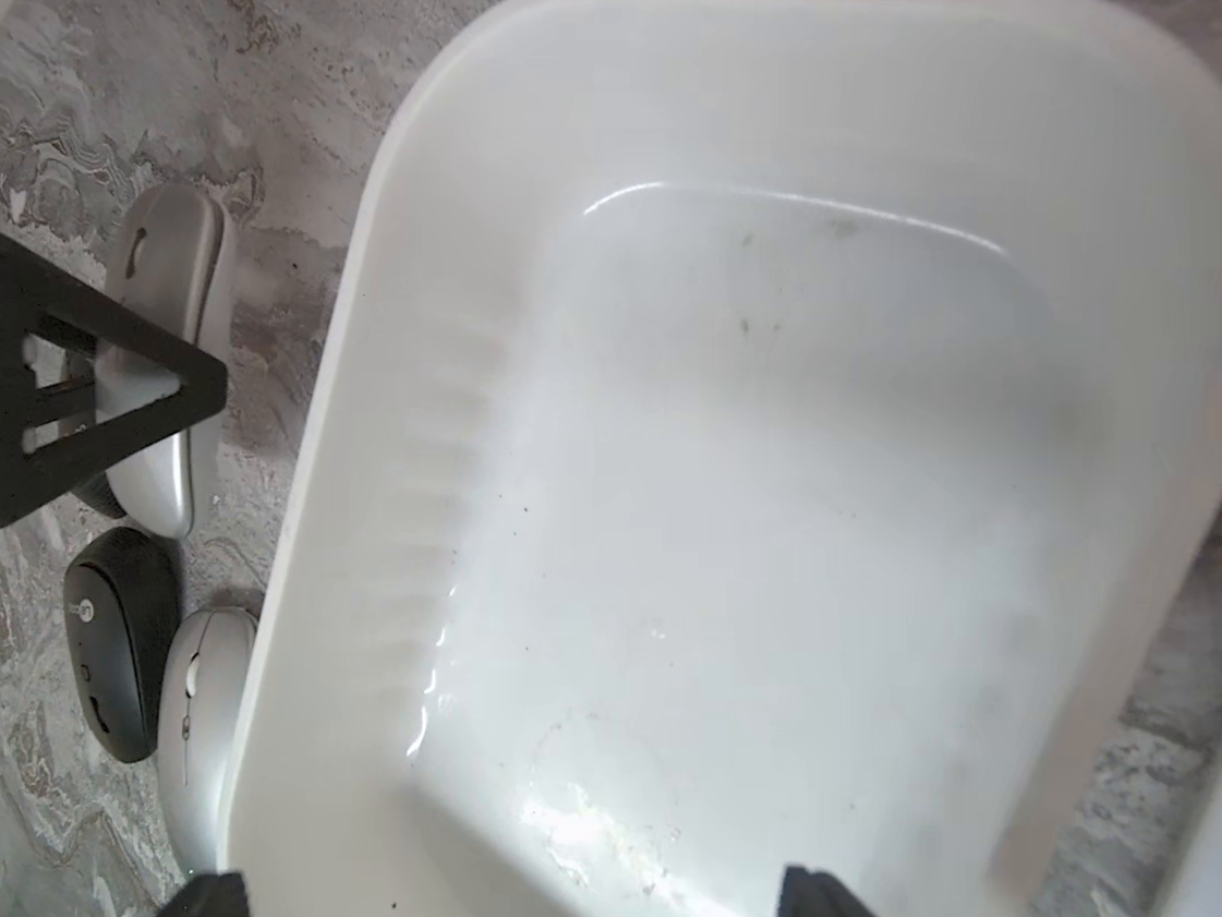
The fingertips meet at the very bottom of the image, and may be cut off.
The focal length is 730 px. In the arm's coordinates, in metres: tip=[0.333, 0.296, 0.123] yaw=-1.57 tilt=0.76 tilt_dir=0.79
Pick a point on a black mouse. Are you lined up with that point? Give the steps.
Black mouse: at (119, 577)
Spot straight below the gripper: (761, 729)
Gap right in the image: about -0.261 m
Gap up in the image: about 0.026 m
Image right, in the arm's axes = (cos(yaw), sin(yaw)) = (cos(-1.57), sin(-1.57)) = (0.001, -1.000)
Image up, in the arm's axes = (-sin(yaw), cos(yaw)) = (1.000, 0.001)
Move = gap right * image right + gap up * image up = -0.261 * (0.001, -1.000) + 0.026 * (1.000, 0.001) = (0.026, 0.261) m
New position = tip + move = (0.333, 0.296) + (0.026, 0.261) = (0.359, 0.557) m
Distance to move = sqrt(0.026^2 + 0.261^2) = 0.262 m
Lined up (within 0.02 m)? 0.262 >= 0.02, so no
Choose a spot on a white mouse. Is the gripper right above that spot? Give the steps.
White mouse: at (214, 646)
Spot straight below the gripper: (761, 729)
Gap right in the image: about -0.203 m
Gap up in the image: about 0.003 m
Image right, in the arm's axes = (cos(yaw), sin(yaw)) = (cos(-1.57), sin(-1.57)) = (0.001, -1.000)
Image up, in the arm's axes = (-sin(yaw), cos(yaw)) = (1.000, 0.001)
Move = gap right * image right + gap up * image up = -0.203 * (0.001, -1.000) + 0.003 * (1.000, 0.001) = (0.003, 0.203) m
New position = tip + move = (0.333, 0.296) + (0.003, 0.203) = (0.336, 0.499) m
Distance to move = sqrt(0.003^2 + 0.203^2) = 0.203 m
Lined up (within 0.02 m)? 0.203 >= 0.02, so no
